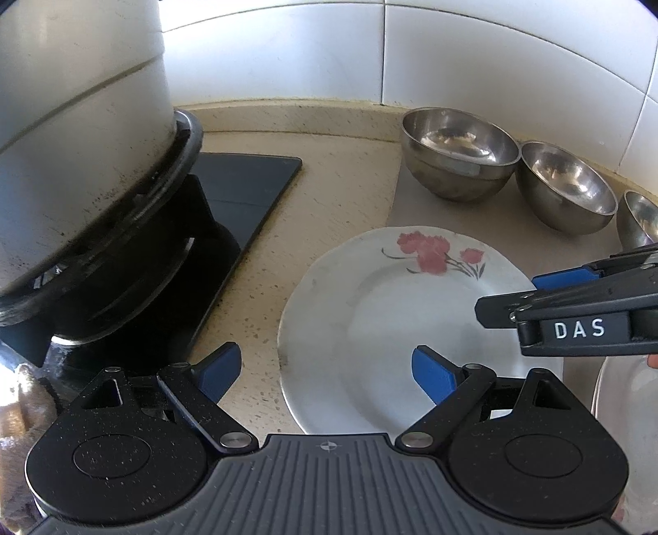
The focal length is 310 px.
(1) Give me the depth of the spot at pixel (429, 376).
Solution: Maybe 11.7 centimetres.
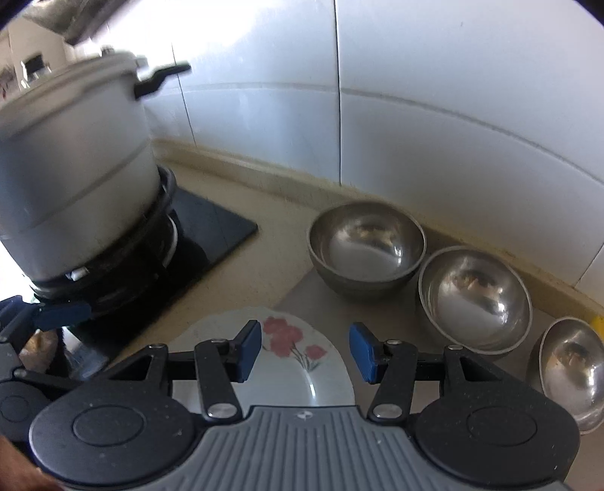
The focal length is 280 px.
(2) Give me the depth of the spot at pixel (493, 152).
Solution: Maybe 20.3 centimetres.
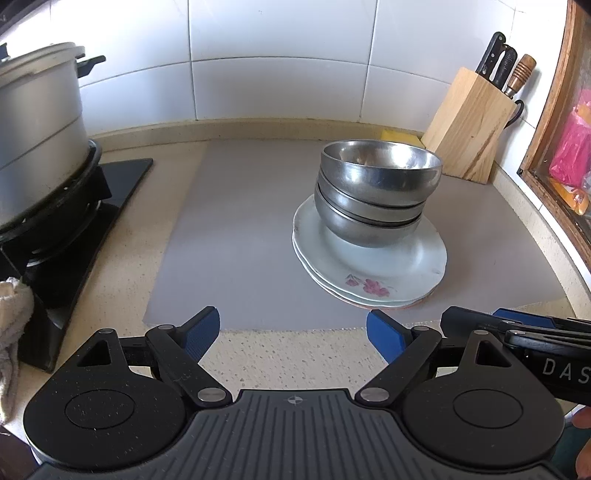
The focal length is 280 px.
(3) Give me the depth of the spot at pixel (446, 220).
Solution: Maybe 37.0 centimetres.
